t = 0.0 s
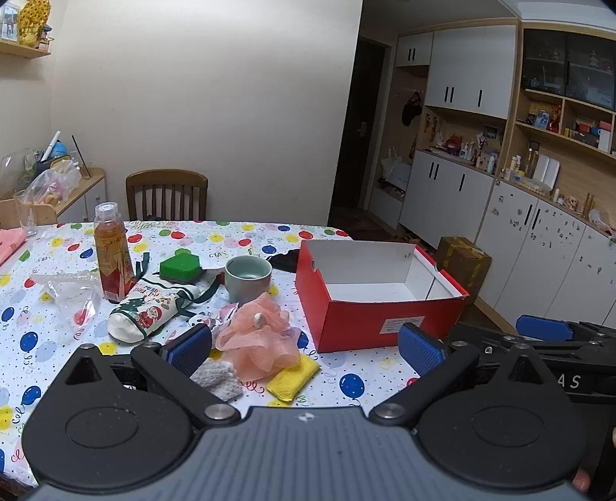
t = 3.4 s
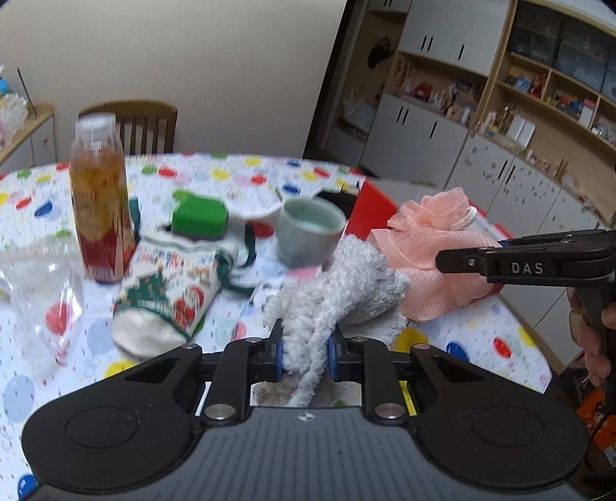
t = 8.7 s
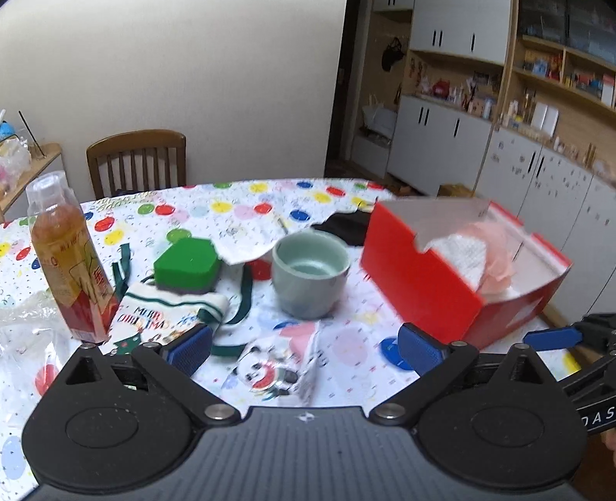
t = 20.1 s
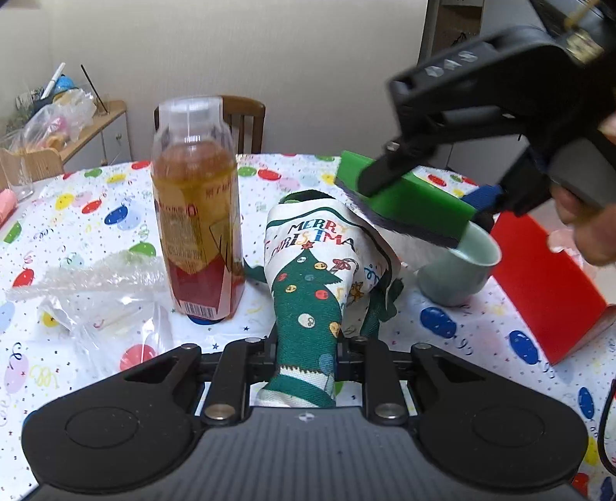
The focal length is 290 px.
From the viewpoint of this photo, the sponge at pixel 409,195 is 6 inches away.
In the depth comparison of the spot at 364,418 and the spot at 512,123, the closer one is the spot at 364,418.
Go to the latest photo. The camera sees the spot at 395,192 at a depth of 6 inches.
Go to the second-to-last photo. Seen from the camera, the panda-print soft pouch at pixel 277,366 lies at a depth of 9 inches.
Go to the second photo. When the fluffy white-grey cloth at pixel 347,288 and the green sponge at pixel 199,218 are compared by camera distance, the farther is the green sponge.
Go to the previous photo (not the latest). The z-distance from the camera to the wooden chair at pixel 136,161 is 40 inches.
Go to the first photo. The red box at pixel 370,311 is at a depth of 16 inches.
